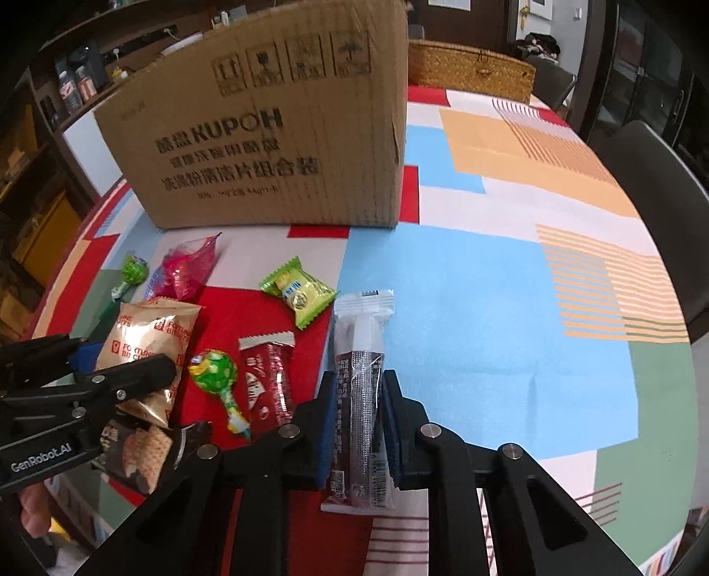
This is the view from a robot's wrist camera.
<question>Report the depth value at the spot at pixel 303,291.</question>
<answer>6.0 in</answer>
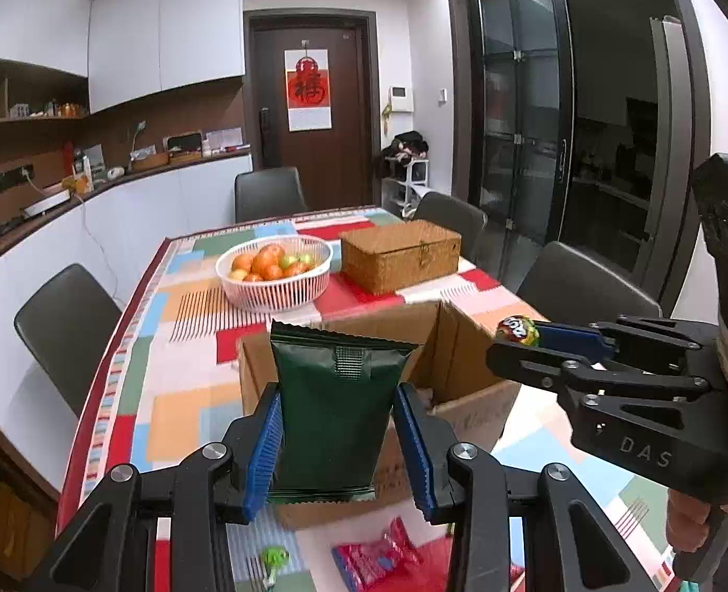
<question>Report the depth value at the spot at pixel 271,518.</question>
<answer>10.5 in</answer>
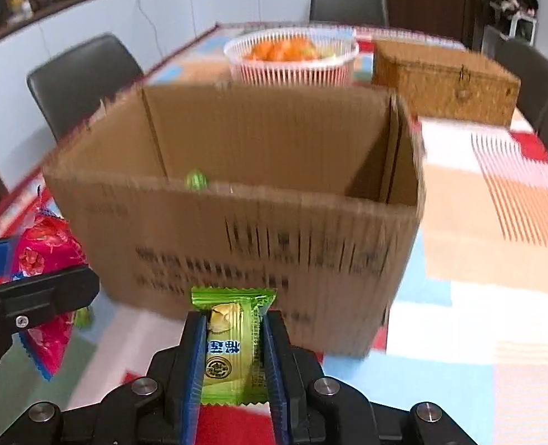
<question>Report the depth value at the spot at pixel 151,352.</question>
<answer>10.0 in</answer>
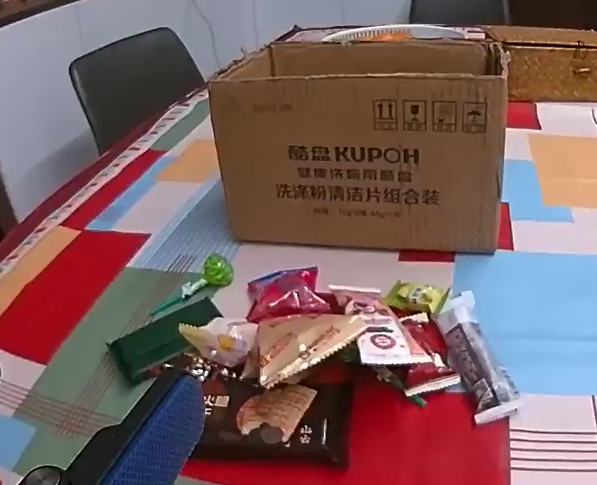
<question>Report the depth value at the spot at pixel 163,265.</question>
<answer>18.1 in</answer>
